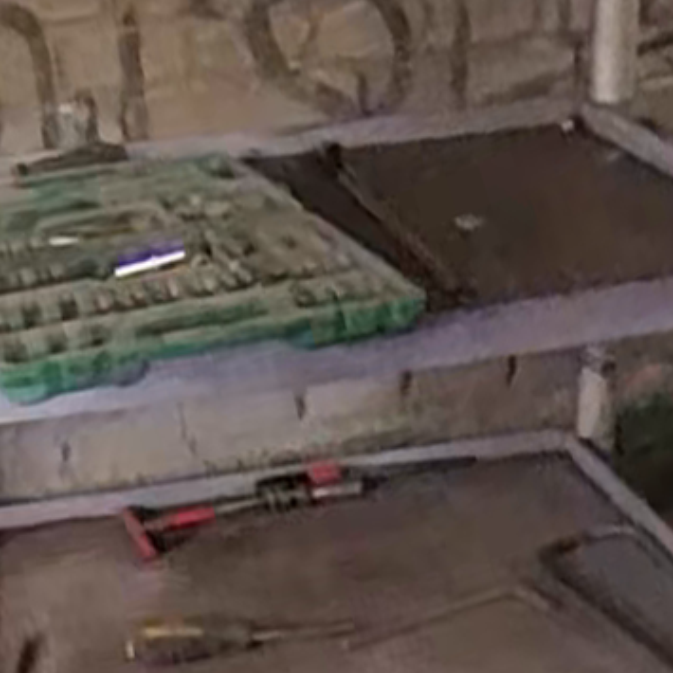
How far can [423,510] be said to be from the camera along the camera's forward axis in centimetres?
138.0

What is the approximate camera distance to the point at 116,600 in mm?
1236

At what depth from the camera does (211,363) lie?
88.9 cm

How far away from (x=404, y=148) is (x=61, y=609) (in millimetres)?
487

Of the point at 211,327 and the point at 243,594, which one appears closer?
the point at 211,327

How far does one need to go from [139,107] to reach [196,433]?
34.1 centimetres

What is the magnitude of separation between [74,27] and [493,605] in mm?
577

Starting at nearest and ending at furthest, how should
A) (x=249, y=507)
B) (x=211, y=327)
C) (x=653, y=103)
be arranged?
(x=211, y=327)
(x=249, y=507)
(x=653, y=103)

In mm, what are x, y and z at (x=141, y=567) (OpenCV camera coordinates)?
(-163, 194, 1255)

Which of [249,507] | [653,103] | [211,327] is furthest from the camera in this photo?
[653,103]

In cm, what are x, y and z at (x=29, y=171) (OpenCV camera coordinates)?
(-24.2, -13.0, 117.4)

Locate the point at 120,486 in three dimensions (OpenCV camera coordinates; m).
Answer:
(-0.200, 0.138, 1.384)

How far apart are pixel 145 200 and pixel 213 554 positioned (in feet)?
1.21

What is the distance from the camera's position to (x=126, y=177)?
110.9 cm

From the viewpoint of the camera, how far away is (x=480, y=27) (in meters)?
1.49

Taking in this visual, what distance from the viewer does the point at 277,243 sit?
39.21 inches

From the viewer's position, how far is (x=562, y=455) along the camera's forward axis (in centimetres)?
145.1

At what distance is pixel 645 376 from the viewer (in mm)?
1669

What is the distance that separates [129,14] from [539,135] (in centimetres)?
36.6

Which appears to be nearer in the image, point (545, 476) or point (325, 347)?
point (325, 347)

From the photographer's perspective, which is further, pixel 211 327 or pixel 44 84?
pixel 44 84

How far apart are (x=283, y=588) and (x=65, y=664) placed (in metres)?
0.19

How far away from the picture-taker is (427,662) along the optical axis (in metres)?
1.17
